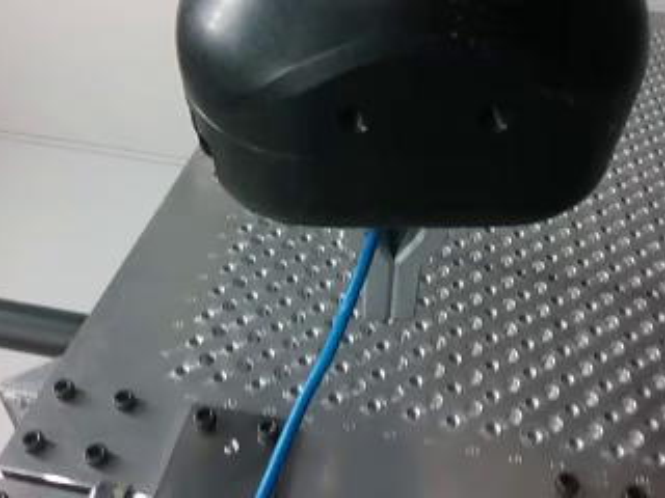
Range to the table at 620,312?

38.3 centimeters

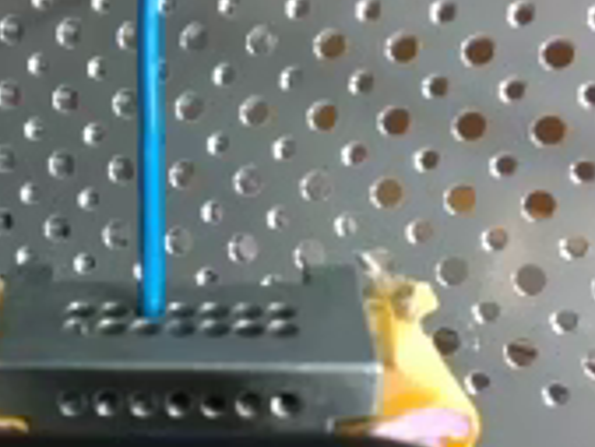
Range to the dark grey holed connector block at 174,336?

11.5 centimeters

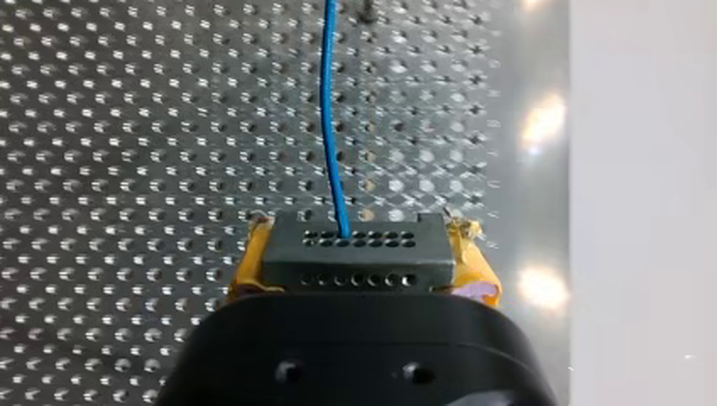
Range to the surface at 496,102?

34.5 centimeters

